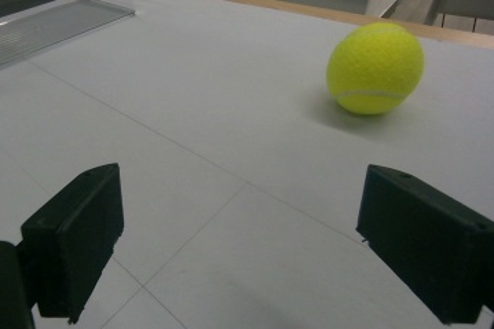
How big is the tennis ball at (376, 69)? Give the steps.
Actual span ≈ 6.2 cm
Edges: (345, 38), (405, 98)
Span in the image = sqrt((405 - 345)^2 + (98 - 38)^2) = 85 px
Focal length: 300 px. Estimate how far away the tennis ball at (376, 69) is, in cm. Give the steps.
Distance = focal length * actual span / span in the image = 300 * 6.2 / 85 = 21.9 cm
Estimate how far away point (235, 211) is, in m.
0.188
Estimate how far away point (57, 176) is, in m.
0.220
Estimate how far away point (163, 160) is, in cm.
22.6
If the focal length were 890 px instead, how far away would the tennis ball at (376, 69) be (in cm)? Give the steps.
Distance = focal length * actual span / span in the image = 890 * 6.2 / 85 = 64.9 cm
